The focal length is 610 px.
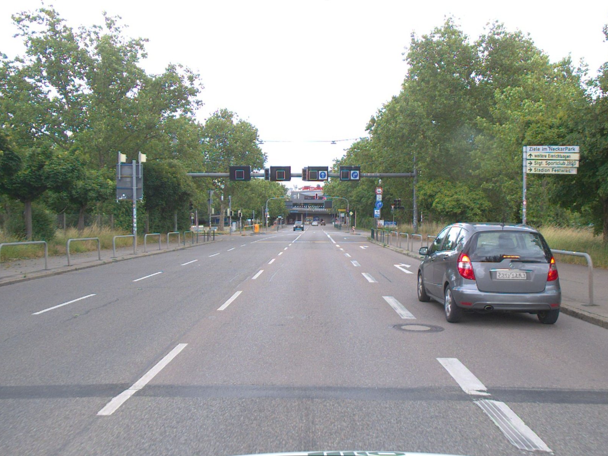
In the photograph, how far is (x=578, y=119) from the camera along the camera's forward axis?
18109mm

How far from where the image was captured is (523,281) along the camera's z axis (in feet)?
29.0

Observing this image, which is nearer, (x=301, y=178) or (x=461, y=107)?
(x=461, y=107)

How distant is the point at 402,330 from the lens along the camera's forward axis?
29.0 feet

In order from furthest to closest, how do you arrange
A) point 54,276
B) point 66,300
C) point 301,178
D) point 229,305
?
point 301,178
point 54,276
point 66,300
point 229,305

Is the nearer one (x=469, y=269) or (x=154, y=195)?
(x=469, y=269)

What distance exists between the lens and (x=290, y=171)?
54.0 metres

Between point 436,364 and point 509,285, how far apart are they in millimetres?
2617

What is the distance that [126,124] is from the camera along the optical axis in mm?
37147

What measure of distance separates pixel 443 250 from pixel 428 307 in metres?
1.06

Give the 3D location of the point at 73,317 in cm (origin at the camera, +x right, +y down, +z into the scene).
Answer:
(-379, 140, 1023)

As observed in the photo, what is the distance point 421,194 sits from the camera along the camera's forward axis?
4489cm

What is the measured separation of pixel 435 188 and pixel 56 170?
2756 cm

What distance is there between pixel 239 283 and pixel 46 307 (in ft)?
16.7

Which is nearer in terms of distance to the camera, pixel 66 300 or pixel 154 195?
pixel 66 300

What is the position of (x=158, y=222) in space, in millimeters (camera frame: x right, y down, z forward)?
(-11708, -401, 49865)

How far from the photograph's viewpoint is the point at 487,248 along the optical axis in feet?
29.3

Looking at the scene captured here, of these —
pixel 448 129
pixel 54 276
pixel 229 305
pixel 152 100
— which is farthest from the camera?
pixel 448 129

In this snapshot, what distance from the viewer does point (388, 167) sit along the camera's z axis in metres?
58.2

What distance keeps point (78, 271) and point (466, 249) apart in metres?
14.9

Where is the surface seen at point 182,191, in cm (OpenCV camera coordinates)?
(-986, -283, 5013)

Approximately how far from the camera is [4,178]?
72.7 ft

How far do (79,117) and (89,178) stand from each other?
8990 millimetres
